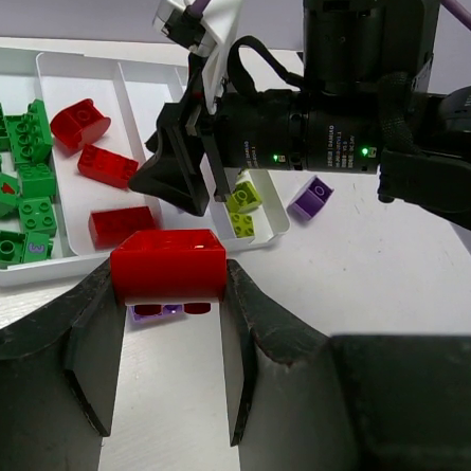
- Give me the longest visible dimension of the purple lego at (x=315, y=193). No need to be exact. Tell me briefly.
- Somewhere around 2 inches.
- Compare the purple lego at (x=315, y=193) with the red lego at (x=98, y=164): which one is closer to the camera? Tell me briefly.
- Closer: the red lego
- Is the purple lego at (x=315, y=193)'s width bigger than 2.4 inches?
- No
- Estimate how far the red lego at (x=98, y=164) lies from the purple lego at (x=315, y=193) in the physical scene. No need to be exact. Tell me briefly.
- Best guess: 11 inches.
- What's the camera depth reading for the white tray? No need to be exact. Tell me briefly.
- Roughly 22 inches from the viewpoint.
